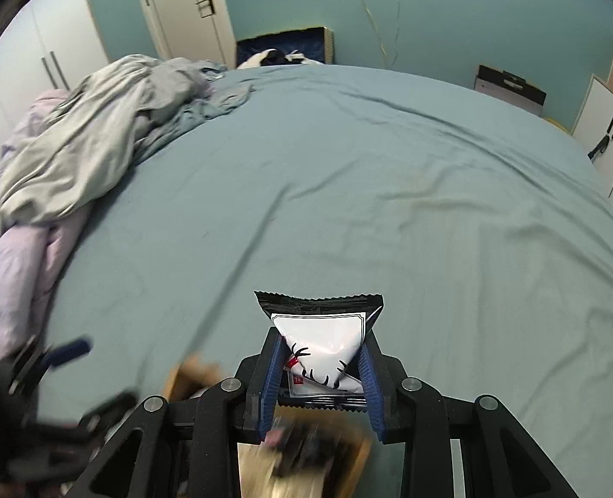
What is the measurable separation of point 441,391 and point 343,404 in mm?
160

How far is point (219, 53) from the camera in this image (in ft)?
5.24

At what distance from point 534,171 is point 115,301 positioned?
680 mm

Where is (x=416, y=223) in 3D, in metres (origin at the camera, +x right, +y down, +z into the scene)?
(0.127, -0.031, 0.289)

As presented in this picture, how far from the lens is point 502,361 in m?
0.19

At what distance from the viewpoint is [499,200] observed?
0.29 meters

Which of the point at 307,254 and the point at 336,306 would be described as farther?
the point at 307,254

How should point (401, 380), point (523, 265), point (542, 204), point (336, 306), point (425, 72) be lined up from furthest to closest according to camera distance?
point (425, 72)
point (542, 204)
point (523, 265)
point (336, 306)
point (401, 380)

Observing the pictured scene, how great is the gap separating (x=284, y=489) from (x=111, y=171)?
0.59m

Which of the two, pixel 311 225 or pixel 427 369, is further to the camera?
pixel 311 225

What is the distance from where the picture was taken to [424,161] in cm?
34.6

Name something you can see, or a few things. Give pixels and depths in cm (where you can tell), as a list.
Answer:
- cardboard box (351, 471)
- bed (386, 183): 32.8 cm
- black-and-white snack packet (321, 333): 9.8 cm

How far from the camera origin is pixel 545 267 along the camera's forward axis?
8.99 inches

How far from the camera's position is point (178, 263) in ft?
1.00

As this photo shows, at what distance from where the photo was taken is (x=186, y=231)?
13.04 inches

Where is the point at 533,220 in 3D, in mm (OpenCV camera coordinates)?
(311, -47, 264)

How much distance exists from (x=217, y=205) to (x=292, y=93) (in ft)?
1.16

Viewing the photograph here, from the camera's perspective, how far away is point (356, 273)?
10.45 inches
